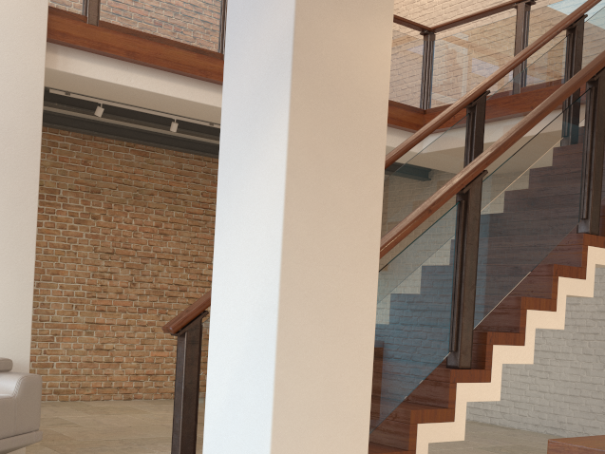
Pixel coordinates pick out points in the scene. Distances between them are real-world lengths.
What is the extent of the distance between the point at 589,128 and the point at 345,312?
7.96 ft

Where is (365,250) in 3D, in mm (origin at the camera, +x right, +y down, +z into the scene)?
(229, 87, 3029)

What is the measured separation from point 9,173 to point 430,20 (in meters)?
6.53

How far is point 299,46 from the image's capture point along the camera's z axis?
289 centimetres

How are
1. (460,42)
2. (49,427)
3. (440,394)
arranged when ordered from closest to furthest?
(440,394) < (49,427) < (460,42)

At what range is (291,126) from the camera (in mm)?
2855

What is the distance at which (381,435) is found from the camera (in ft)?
12.8

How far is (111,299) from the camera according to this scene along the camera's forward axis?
31.6 feet

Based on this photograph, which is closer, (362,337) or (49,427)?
(362,337)

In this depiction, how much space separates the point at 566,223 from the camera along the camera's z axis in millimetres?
4572

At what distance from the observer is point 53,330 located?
9.19 m

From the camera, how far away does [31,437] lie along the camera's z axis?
5287mm

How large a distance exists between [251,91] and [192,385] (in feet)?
5.50

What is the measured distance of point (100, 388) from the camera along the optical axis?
9.46 meters

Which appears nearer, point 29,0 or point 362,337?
point 362,337

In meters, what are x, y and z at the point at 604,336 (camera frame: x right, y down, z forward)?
(3.06, 1.11, 8.27)

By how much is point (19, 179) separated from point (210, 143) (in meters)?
3.83

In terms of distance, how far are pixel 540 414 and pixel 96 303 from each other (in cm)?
513

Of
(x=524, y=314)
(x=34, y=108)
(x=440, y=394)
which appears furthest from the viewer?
(x=34, y=108)

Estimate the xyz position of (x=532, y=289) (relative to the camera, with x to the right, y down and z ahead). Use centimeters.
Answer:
(126, 34, 451)

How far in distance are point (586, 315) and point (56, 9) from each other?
5767 millimetres

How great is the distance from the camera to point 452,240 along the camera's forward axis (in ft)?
13.2

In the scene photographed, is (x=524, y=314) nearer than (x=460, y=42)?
Yes
